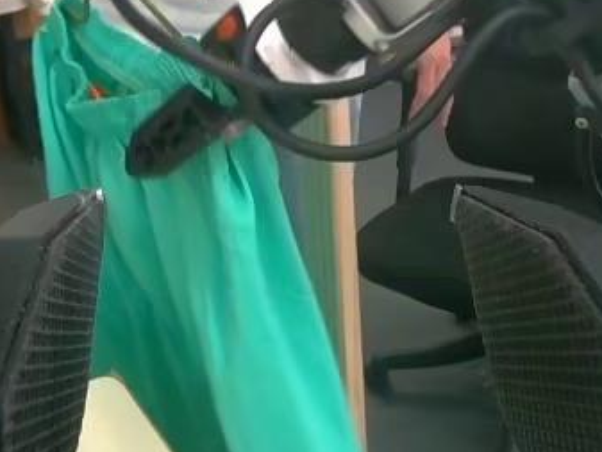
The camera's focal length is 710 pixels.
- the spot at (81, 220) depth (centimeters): 8.9
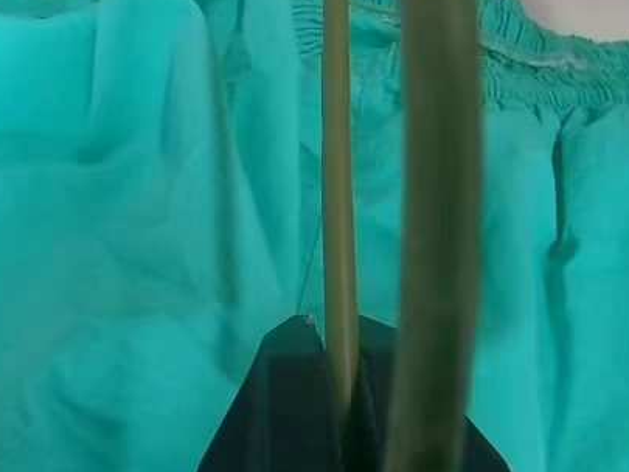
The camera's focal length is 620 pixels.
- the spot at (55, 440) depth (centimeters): 11.1
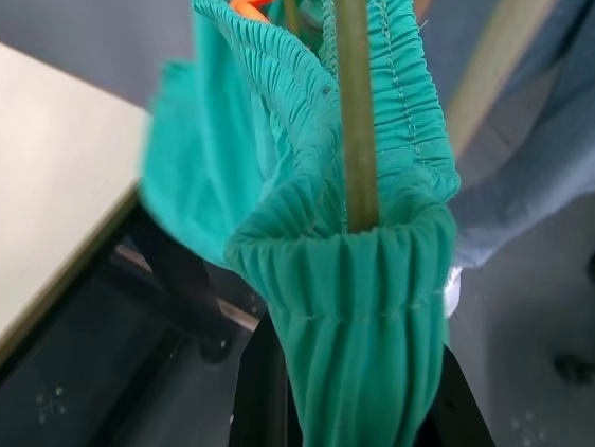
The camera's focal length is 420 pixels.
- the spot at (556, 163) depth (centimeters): 64.5
